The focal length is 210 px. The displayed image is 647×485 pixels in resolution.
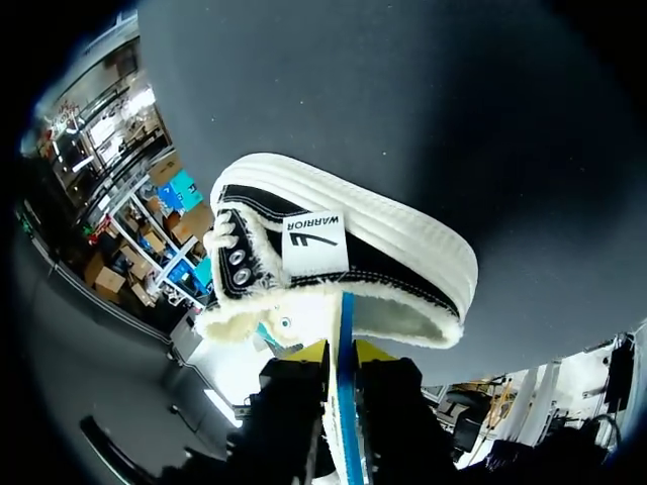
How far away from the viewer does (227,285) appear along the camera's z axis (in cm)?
11.2

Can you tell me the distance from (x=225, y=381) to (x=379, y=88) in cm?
376.7

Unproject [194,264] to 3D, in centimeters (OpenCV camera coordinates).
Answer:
(-200.9, 9.0, 251.1)

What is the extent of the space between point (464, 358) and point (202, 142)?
0.447 metres

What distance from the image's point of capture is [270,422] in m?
0.048

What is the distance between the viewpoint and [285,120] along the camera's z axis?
0.117 m

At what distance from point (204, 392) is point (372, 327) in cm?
372.9

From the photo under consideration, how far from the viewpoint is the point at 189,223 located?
139.7 centimetres

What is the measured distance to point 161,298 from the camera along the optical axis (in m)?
2.394

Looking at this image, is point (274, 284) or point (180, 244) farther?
point (180, 244)

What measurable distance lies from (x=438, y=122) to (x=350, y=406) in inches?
5.18

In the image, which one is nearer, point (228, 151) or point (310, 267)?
point (310, 267)

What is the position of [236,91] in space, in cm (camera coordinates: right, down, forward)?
(-7.9, -13.0, 11.3)

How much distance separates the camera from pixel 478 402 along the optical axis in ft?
4.904

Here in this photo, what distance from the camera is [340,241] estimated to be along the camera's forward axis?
4.41 inches

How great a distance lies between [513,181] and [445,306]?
0.232 feet

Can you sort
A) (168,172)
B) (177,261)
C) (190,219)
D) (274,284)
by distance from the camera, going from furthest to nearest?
(177,261), (190,219), (168,172), (274,284)

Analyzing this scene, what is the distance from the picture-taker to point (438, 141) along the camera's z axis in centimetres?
7.6

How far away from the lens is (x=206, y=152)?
0.228 m

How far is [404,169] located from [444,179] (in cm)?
2.1

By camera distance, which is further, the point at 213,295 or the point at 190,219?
the point at 190,219

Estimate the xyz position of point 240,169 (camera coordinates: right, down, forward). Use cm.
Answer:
(-8.2, -7.5, 15.6)

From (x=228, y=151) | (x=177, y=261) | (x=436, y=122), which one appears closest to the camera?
(x=436, y=122)
